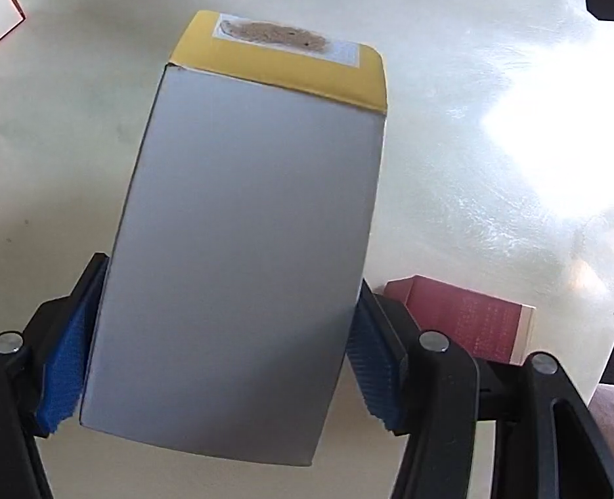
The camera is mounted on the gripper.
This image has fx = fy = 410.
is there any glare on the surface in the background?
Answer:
yes, there is
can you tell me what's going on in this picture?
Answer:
a black gripper with blue pads is holding a grey box with a yellow end flap above a pale, shiny surface, with a dark red box lying nearby.
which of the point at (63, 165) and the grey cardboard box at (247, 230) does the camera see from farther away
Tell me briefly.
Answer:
It would be the point at (63, 165).
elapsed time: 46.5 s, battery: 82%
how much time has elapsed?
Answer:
46.5 s
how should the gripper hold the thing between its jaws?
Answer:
squeeze it gently by the sides so the cardboard doesn't get crushed.
